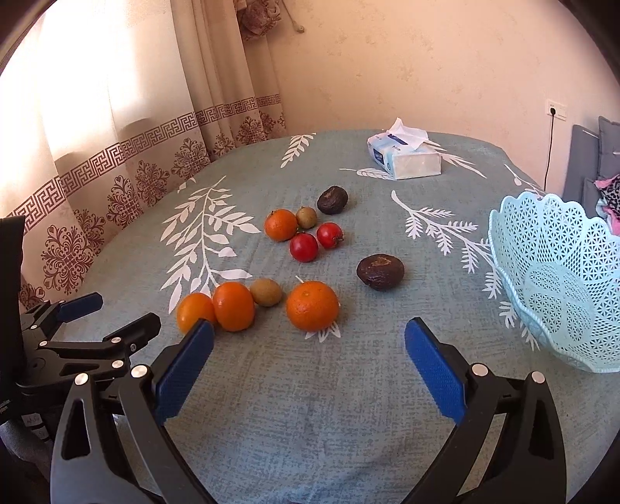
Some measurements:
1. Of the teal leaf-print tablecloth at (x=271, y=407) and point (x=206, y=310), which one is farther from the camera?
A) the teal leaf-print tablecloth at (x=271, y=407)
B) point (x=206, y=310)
B
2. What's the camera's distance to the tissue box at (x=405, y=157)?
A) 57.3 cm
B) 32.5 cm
B
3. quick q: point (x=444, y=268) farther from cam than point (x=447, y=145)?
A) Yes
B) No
B
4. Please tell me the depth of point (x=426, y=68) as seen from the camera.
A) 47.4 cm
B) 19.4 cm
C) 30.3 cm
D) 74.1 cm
D
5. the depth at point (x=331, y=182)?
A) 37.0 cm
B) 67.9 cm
A
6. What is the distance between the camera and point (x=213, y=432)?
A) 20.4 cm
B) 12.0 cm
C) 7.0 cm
B
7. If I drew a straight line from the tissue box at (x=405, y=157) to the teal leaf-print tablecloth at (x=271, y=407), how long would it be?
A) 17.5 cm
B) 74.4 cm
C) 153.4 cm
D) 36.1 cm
D
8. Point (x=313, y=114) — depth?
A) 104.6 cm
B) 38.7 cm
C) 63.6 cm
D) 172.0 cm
A
